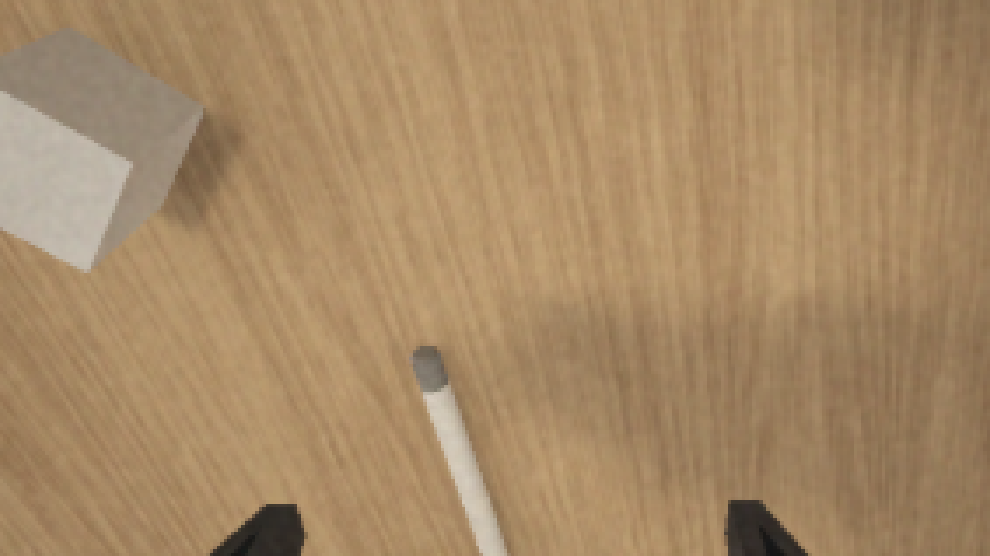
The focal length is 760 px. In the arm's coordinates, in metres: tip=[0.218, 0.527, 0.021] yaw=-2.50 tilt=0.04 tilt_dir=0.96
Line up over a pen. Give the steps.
Pen: at (463, 463)
Spot straight below the gripper: (554, 214)
Error right in the image ~ -0.027 m
Error up in the image ~ -0.072 m
Image right, in the arm's axes = (cos(yaw), sin(yaw)) = (cos(-2.50), sin(-2.50)) = (-0.801, -0.598)
Image up, in the arm's axes = (-sin(yaw), cos(yaw)) = (0.598, -0.801)
Move = error right * image right + error up * image up = -0.027 * (-0.801, -0.598) + (-0.072) * (0.598, -0.801) = (-0.021, 0.074) m
Target = tip + move = (0.218, 0.527) + (-0.021, 0.074) = (0.197, 0.601) m
Distance to move = sqrt((-0.021)**2 + 0.074**2) = 0.077 m
Lined up to begin with (within 0.02 m)? 0.077 >= 0.02, so no
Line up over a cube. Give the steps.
Cube: at (64, 145)
Spot straight below the gripper: (554, 214)
Error right in the image ~ -0.085 m
Error up in the image ~ 0.030 m
Image right, in the arm's axes = (cos(yaw), sin(yaw)) = (cos(-2.50), sin(-2.50)) = (-0.801, -0.598)
Image up, in the arm's axes = (-sin(yaw), cos(yaw)) = (0.598, -0.801)
Move = error right * image right + error up * image up = -0.085 * (-0.801, -0.598) + 0.030 * (0.598, -0.801) = (0.086, 0.027) m
Target = tip + move = (0.218, 0.527) + (0.086, 0.027) = (0.304, 0.554) m
Distance to move = sqrt(0.086**2 + 0.027**2) = 0.090 m
Lined up to begin with (within 0.02 m)? 0.090 >= 0.02, so no
